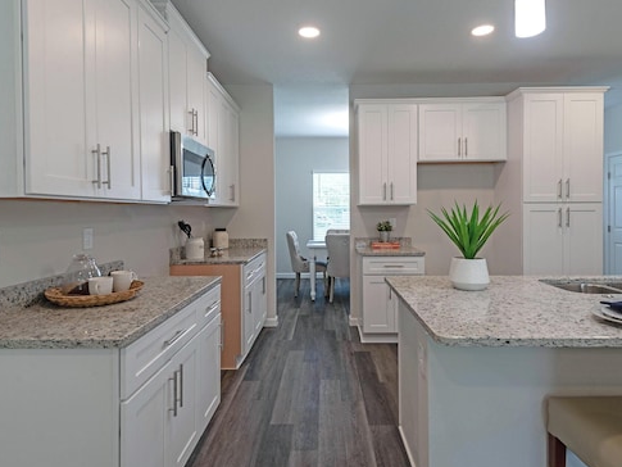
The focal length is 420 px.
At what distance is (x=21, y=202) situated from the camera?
183 cm

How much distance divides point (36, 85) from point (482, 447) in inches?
77.9

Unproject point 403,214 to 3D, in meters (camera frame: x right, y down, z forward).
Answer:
(1.01, -0.20, 4.55)

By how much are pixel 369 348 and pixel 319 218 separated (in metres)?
4.46

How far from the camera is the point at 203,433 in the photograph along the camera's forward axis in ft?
7.86

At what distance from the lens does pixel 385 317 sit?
4.07m

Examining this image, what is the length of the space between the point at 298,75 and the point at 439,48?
4.67 feet

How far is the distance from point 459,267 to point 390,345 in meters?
2.23

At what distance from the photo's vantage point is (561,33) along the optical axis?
3237 mm

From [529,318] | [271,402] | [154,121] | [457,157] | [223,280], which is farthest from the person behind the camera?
[457,157]

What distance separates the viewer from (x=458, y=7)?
285 centimetres

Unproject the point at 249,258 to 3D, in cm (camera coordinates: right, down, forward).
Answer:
(-52, 22, 365)

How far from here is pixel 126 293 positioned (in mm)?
1979

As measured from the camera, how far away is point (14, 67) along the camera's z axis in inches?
55.0

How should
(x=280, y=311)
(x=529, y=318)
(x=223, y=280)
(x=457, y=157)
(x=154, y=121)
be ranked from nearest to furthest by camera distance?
(x=529, y=318)
(x=154, y=121)
(x=223, y=280)
(x=457, y=157)
(x=280, y=311)

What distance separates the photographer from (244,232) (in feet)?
15.4

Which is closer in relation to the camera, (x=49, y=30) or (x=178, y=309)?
(x=49, y=30)

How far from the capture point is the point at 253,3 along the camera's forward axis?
2871 mm

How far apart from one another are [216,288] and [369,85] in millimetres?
3013

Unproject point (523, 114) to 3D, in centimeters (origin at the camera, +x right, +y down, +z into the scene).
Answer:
(198, -110, 384)

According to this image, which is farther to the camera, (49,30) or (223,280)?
(223,280)

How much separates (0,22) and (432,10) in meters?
2.52
